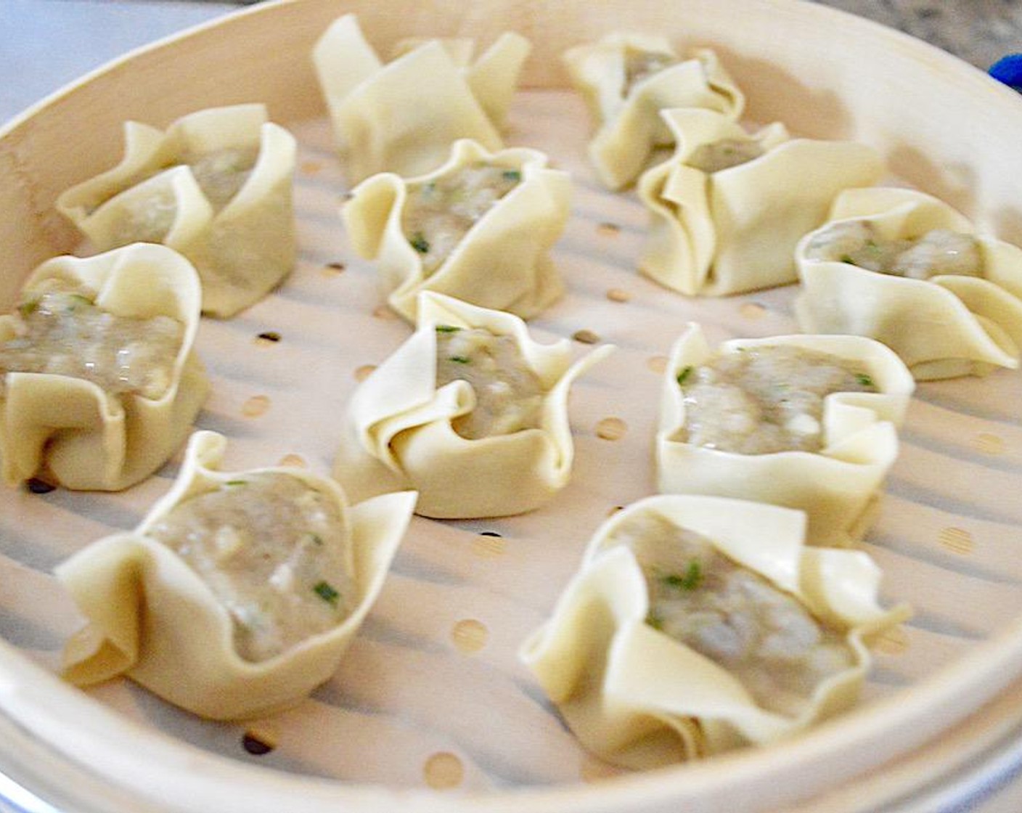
Could you work out the distance between the wonton wrapper at (671, 676) and the ground meat filling at (733, 615), in centimetres? Round it. Reply in plain English.
Going straight from the wonton wrapper at (671, 676) to the ground meat filling at (733, 615) covers 2 centimetres.
Which is farther away in this picture, the ground meat filling at (733, 615) or the point at (948, 419)? Reply in plain English.
Between the ground meat filling at (733, 615) and the point at (948, 419), the greater distance from the camera belongs to the point at (948, 419).
Estimate how far from the lens the wonton wrapper at (671, 676) is. In centimetres, please. Round it. Reply in plain English.
From where the picture was taken, the wonton wrapper at (671, 676) is about 23 centimetres away.
Say the depth of the point at (51, 305). In centimetres, please. Round it. Reply in plain English.
The depth at the point at (51, 305) is 30 centimetres.
Distance from camera to the point at (777, 525): does it exceed 10 centimetres? True or false?
true
Find the distance between the point at (144, 572) and the camera. In centimetres, please. Round it. Reply in plain English.
The image puts the point at (144, 572) at a depth of 25 centimetres.
